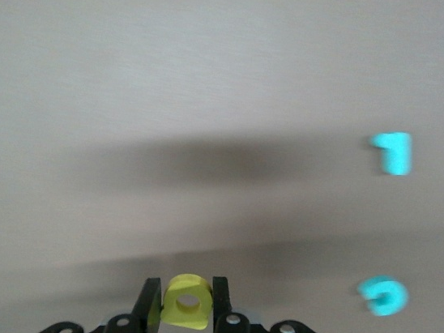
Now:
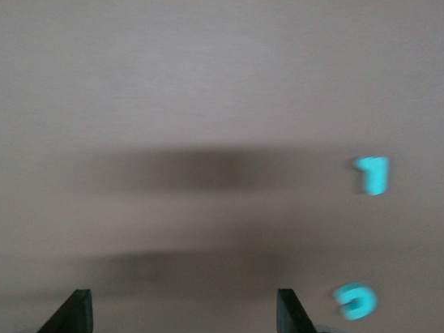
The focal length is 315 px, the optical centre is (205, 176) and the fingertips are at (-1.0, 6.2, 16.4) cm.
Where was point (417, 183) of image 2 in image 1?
out of view
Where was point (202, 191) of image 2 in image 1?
[204, 186]
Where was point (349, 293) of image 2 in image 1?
[375, 287]
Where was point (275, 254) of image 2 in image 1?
[290, 249]
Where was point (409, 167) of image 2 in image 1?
[435, 141]
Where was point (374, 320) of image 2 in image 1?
[406, 316]
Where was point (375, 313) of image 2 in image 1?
[407, 309]
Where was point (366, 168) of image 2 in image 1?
[385, 146]
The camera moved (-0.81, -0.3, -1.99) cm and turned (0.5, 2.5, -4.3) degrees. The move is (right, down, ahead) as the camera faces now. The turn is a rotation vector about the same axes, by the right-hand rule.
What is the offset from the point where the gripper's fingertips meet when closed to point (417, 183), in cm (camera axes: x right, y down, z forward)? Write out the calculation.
Match in image 1: out of view, so can't triangulate
Estimated depth ≈ 21.5 cm
Right of the camera ≈ 14.7 cm
Down from the camera ≈ 0.5 cm
From the fingertips = (right, down, depth) − fingertips = (14.7, 0.5, 21.5) − (-1.0, 6.2, 16.4) = (15.7, -5.7, 5.1) cm
Between the fingers? no
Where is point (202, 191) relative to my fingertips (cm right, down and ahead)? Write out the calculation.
Match in image 1: (204, 186)
Lens distortion: small
Corrected for the turn = (204, 186) rotated by (-0.5, -2.5, 4.3) degrees = (189, 188)
Disparity in x = 189 − 202 = -13 px
Pixels from centre = 189 − 205 = -16 px
Depth = (focal length × move right − pixels from centre × move ahead) ÷ disparity = (315 × (-0.81) − (-16) × (-1.99)) ÷ (-13) = (-255.15 − 31.84) ÷ (-13) = -286.99 ÷ (-13) = 22.1 cm
Right of the camera = (x − centre x) × depth ÷ focal length = (202 − 205) × 22.1 ÷ 315 = -0.2 cm
Down from the camera = (y − centre y) × depth ÷ focal length = (191 − 176) × 22.1 ÷ 315 = 1.1 cm
From the fingertips = (right, down, depth) − fingertips = (-0.2, 1.1, 22.1) − (-1.0, 6.2, 16.4) = (0.8, -5.1, 5.7) cm
Between the fingers? no
